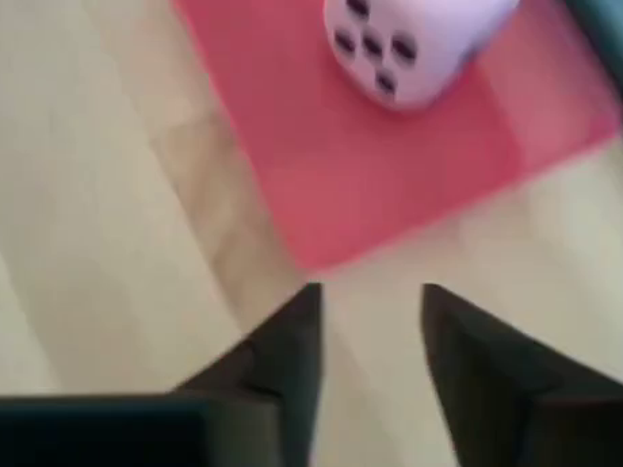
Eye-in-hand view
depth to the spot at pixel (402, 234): 25.6 cm
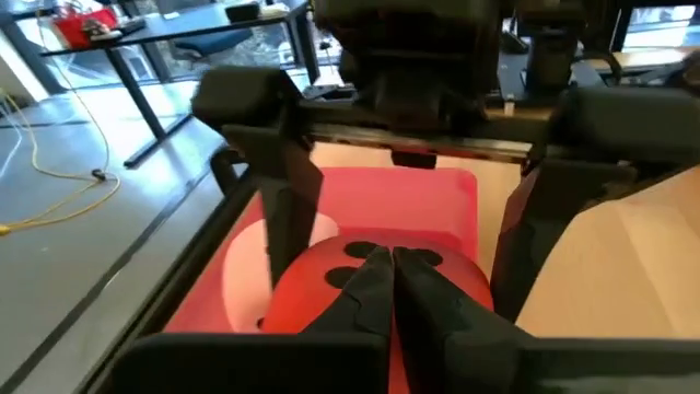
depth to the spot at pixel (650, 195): 32.5 cm
